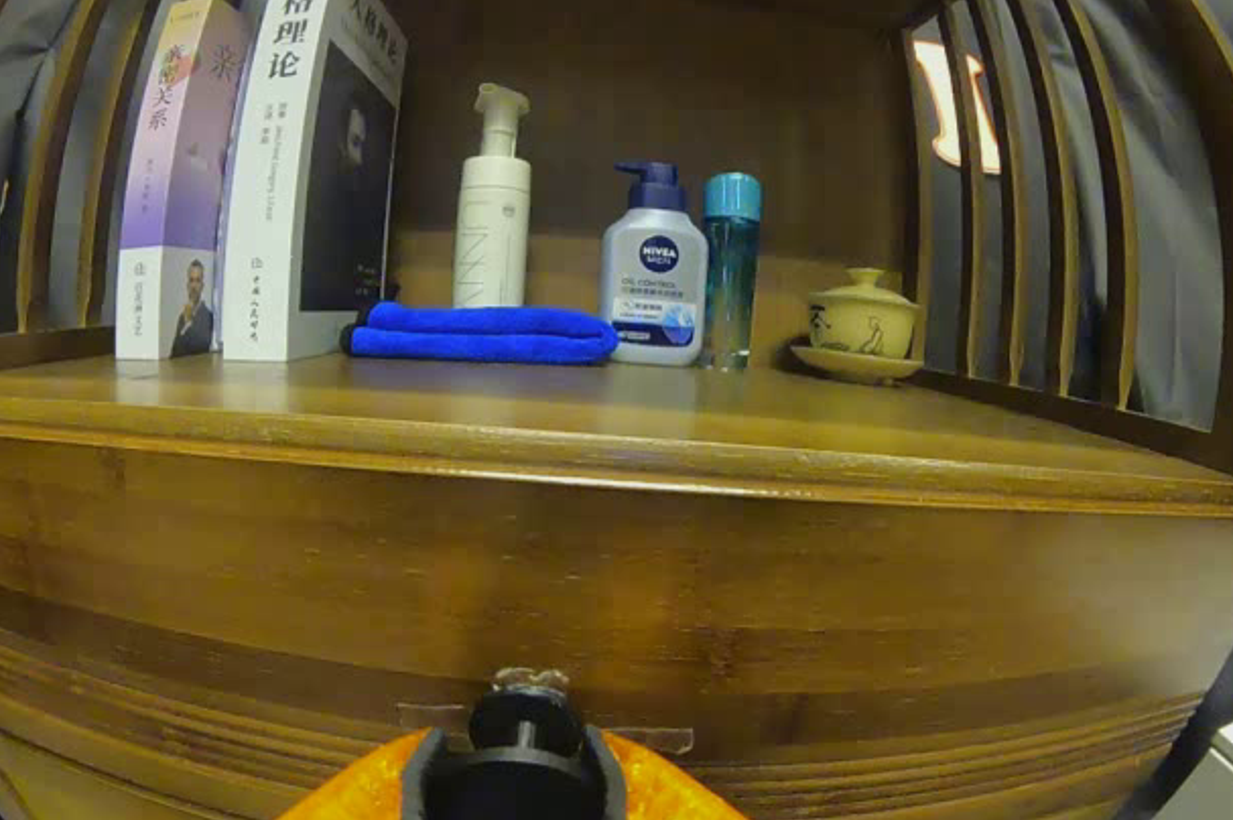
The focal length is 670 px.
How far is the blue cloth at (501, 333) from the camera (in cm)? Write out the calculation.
Actual span ≈ 13.4 cm
Edge pixels: (352, 330), (616, 337)
Apparent span = √((616 − 352)² + (337 − 330)²) = 264 px
Depth = focal length × actual span ÷ apparent span = 670 × 13.4 ÷ 264 = 34.0 cm
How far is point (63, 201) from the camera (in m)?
0.265
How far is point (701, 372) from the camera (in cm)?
36.9
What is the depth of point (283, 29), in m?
0.243
